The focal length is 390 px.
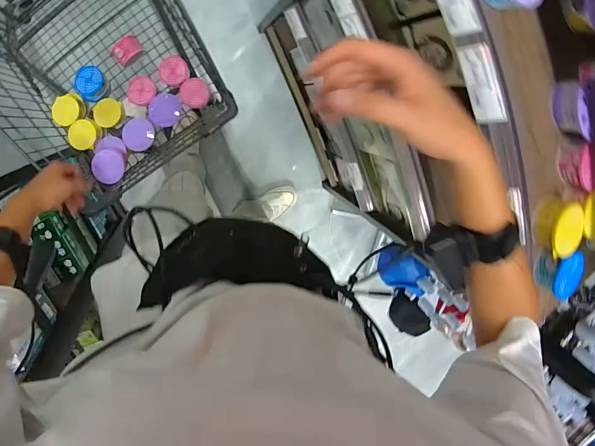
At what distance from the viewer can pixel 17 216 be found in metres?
0.401

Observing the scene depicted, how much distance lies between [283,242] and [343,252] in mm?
1118

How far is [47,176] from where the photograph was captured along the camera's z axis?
1.587ft

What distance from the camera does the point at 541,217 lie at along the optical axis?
17.78 inches

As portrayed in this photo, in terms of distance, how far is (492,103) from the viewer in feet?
1.308

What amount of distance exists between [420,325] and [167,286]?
36.97 inches

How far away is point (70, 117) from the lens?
71.4 cm

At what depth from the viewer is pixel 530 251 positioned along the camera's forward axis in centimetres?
46.8

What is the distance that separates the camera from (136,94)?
774mm

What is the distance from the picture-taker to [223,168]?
1.383 meters

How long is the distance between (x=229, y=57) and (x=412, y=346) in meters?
1.605

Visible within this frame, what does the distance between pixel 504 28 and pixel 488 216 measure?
22.8cm

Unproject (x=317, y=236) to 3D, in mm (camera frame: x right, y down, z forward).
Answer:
(79, 55, 1578)

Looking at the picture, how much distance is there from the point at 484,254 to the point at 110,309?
0.430 m

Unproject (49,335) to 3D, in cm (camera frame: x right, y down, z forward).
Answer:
(-46.7, 22.6, 61.6)

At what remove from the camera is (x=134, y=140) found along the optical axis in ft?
2.667

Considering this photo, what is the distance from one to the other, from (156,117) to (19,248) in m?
0.499

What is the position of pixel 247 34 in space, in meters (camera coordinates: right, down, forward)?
(-0.163, -0.665, 1.255)
